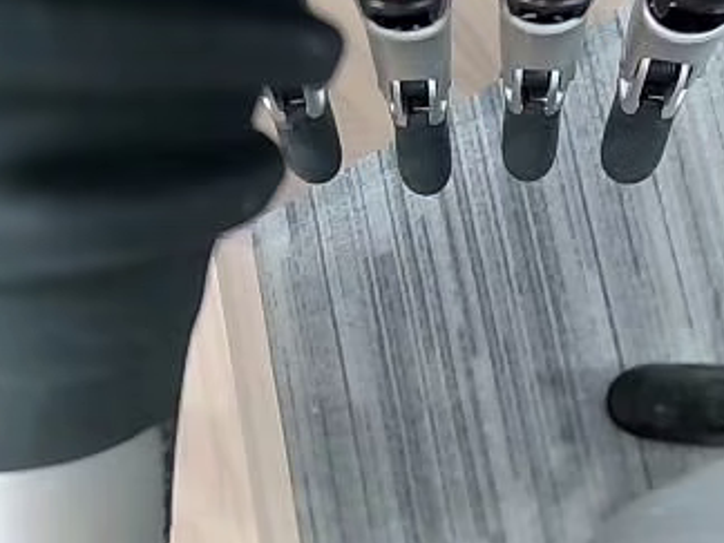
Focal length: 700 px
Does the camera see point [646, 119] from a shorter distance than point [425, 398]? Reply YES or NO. YES.
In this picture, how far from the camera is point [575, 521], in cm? About 59.5 centimetres.
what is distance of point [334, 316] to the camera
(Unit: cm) About 72.3 centimetres.
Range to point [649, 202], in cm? About 61.9 centimetres.
